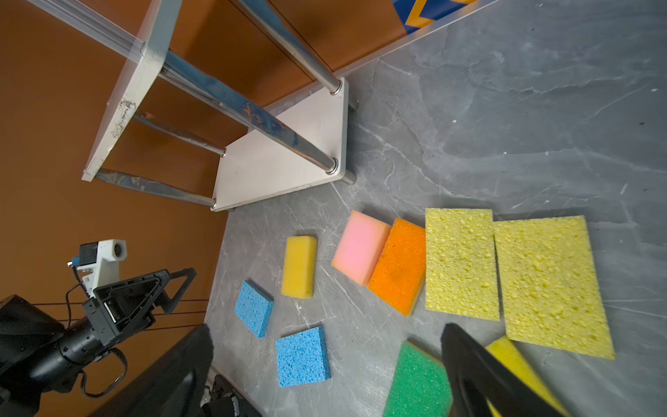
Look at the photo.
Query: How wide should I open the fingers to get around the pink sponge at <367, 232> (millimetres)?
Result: Around 72 mm across.
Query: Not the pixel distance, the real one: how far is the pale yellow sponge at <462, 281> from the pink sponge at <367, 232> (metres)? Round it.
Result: approx 0.14 m
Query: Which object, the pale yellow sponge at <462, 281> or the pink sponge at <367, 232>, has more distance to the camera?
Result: The pink sponge is the farther one.
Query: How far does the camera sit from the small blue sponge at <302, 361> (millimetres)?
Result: The small blue sponge at <302, 361> sits about 420 mm away.
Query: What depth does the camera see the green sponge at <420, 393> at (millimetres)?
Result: The depth is 287 mm.
